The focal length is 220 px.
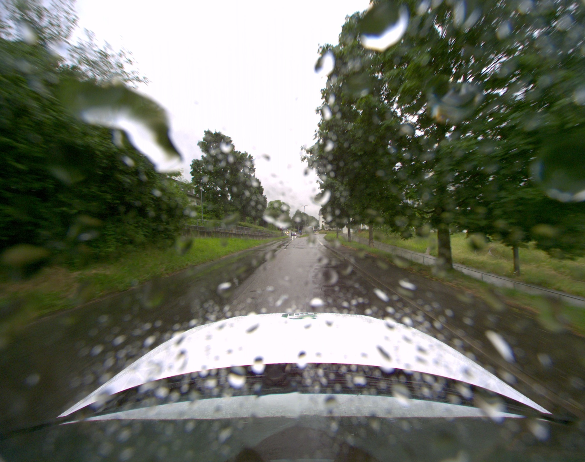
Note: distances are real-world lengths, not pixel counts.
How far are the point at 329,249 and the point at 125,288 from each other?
1286 cm

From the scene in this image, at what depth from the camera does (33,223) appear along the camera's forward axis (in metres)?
5.34

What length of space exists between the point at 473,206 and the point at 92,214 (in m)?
10.4

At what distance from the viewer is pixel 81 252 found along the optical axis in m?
6.28

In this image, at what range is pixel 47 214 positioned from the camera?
525 centimetres

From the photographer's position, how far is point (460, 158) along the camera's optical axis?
4.66m

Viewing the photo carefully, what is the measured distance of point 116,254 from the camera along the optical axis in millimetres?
7377

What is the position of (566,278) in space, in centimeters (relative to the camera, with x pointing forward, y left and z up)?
(1346, -1658, -293)

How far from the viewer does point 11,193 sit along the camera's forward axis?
4443 millimetres

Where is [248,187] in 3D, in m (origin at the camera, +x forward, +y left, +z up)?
(29.40, 6.42, 5.62)

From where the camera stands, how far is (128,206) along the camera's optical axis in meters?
8.53

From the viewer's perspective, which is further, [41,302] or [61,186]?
[61,186]

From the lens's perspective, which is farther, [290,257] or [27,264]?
[290,257]

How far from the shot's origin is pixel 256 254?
14554 mm

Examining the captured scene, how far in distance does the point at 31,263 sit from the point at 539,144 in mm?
11475

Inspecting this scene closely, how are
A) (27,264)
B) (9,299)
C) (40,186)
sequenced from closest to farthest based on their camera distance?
(9,299) → (40,186) → (27,264)

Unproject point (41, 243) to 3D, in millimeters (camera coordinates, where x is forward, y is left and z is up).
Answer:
(5737, 6677, -357)

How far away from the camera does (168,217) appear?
10.8 m

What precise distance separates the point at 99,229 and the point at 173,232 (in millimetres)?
4231

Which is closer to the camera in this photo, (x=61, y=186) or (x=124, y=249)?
(x=61, y=186)

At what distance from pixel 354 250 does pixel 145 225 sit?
1088cm

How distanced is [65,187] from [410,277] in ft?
32.7

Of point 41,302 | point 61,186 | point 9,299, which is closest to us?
point 9,299
